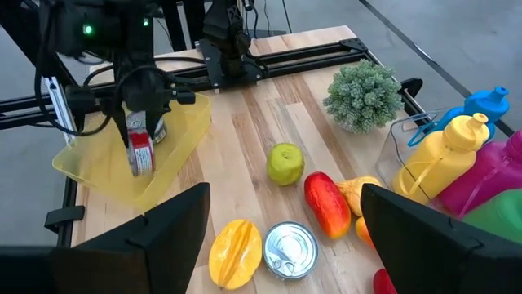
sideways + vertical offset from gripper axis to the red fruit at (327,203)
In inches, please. right by 3.9 and down by 7.1
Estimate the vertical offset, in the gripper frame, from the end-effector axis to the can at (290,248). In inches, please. down by 9.1
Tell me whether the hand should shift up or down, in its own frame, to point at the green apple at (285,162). down
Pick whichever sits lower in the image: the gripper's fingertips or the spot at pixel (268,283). The spot at pixel (268,283)
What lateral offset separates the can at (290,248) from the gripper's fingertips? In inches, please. right by 1.4
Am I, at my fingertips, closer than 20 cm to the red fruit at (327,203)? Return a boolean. False
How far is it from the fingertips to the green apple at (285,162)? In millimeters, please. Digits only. 354
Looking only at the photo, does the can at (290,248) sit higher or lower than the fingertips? Lower
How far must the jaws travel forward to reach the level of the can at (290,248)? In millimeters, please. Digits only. 230
